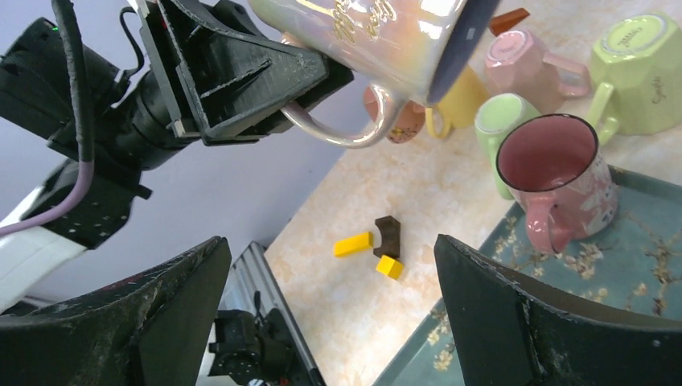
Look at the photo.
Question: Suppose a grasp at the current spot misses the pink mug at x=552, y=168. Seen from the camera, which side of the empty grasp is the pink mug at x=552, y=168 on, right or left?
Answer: Right.

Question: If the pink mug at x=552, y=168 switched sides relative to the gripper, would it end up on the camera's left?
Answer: Yes.

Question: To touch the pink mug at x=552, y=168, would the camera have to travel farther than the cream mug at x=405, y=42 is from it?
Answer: Yes.

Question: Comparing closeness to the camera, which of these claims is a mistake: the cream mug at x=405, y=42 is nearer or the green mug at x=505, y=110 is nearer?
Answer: The green mug is nearer.

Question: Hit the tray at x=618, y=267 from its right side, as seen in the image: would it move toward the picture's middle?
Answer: Yes.

